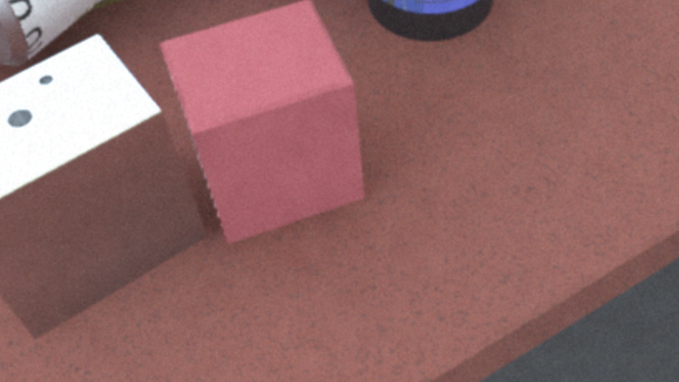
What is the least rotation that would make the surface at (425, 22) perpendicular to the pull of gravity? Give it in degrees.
90 deg

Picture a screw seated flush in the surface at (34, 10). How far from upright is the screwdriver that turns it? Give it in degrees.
89 deg

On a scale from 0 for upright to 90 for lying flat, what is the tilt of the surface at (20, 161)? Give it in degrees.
90 deg

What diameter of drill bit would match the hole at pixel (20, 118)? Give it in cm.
0.8 cm

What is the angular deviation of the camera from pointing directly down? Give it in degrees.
37 deg

